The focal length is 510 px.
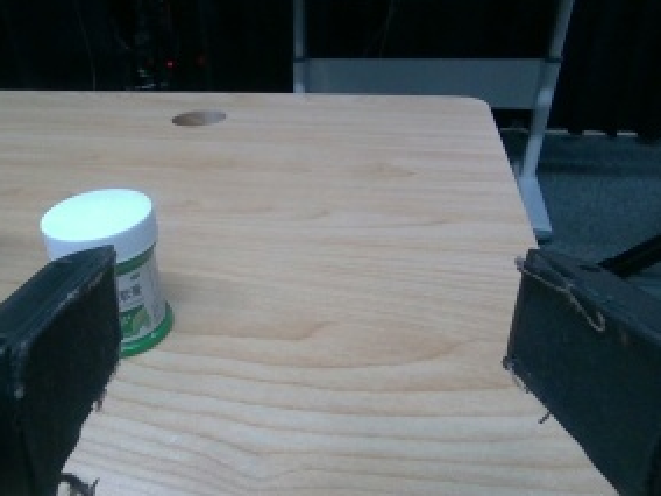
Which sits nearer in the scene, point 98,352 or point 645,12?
point 98,352

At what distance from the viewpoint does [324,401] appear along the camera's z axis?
0.174m

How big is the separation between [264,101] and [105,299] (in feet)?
1.431

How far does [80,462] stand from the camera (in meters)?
0.148

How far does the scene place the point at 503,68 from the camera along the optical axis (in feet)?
5.083

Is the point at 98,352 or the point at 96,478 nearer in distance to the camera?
the point at 98,352

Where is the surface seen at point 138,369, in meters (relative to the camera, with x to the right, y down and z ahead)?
(-0.072, 0.046, 0.183)

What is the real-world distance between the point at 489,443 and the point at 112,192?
160mm

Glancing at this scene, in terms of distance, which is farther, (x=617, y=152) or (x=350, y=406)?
(x=617, y=152)

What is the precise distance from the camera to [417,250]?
0.260 metres

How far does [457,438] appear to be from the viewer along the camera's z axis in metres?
0.164

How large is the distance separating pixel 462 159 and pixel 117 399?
28.0 cm

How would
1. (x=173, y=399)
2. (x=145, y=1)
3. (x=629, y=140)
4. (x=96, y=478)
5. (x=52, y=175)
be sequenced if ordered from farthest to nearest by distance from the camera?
(x=629, y=140) → (x=145, y=1) → (x=52, y=175) → (x=173, y=399) → (x=96, y=478)

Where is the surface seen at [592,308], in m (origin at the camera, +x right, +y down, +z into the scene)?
(0.038, 0.009, 0.080)

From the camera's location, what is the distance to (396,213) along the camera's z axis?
29.4 cm

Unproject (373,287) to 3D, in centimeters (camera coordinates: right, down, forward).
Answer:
(1.8, 1.8, 23.2)

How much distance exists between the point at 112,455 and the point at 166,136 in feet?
1.019

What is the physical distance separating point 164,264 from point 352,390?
0.119m

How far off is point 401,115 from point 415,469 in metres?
0.352

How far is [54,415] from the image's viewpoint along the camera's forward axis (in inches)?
2.57

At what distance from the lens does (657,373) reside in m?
0.070

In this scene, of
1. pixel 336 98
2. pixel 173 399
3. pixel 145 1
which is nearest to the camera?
pixel 173 399

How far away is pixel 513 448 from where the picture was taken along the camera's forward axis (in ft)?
0.532
